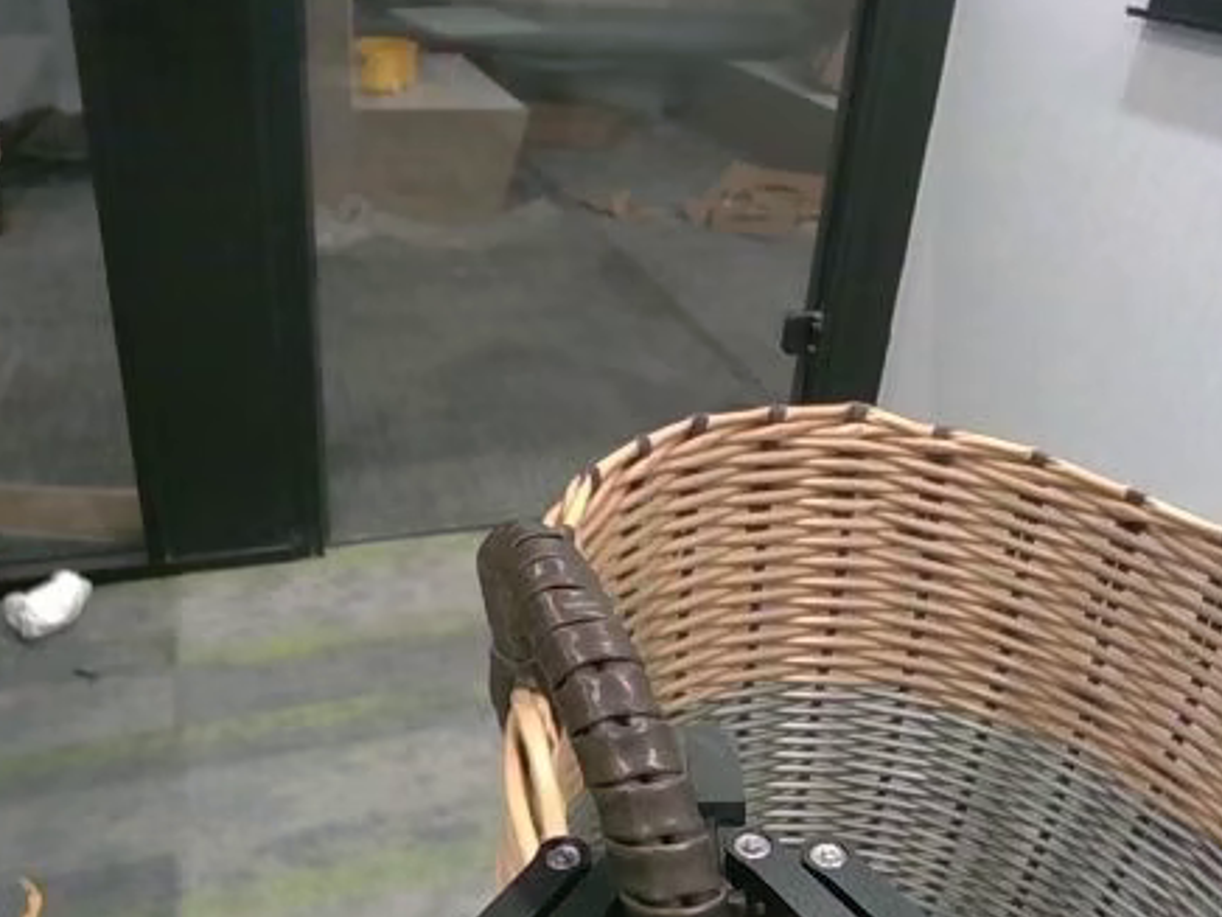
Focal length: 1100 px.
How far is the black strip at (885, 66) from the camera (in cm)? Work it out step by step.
True size ≈ 16.1 cm
Endpoints: (850, 59), (941, 77)
Size in the image = √((941 - 850)² + (77 - 59)²) = 93 px
Depth = focal length · true size / size in the image = 1100 · 16.1 / 93 = 190.4 cm
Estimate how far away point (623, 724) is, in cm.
10.2
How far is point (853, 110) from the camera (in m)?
1.865
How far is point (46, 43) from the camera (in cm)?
143.4
